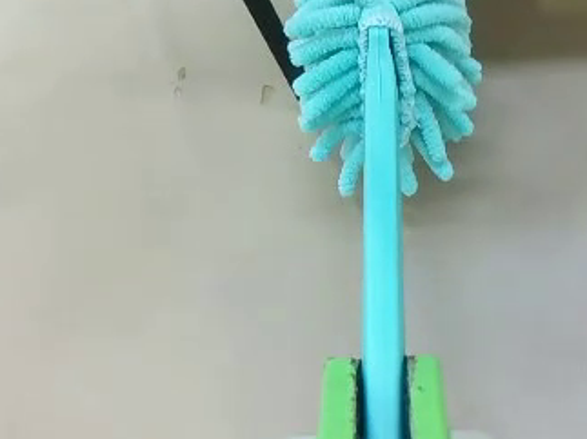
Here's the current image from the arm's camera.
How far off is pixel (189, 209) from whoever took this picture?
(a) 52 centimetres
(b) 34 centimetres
(b) 34 centimetres
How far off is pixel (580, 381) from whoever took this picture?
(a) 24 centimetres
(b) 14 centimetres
(a) 24 centimetres
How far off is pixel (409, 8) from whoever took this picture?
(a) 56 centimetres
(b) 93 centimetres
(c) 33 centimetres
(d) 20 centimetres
(d) 20 centimetres
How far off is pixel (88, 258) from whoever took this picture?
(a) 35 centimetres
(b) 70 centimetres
(a) 35 centimetres
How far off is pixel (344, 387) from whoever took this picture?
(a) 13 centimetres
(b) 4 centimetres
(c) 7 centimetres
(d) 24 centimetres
(a) 13 centimetres
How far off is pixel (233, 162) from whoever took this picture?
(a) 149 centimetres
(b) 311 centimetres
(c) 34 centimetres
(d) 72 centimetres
(c) 34 centimetres
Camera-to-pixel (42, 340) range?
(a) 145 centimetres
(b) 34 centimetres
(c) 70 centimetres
(b) 34 centimetres
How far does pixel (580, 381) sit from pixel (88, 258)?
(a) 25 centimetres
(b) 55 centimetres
(a) 25 centimetres
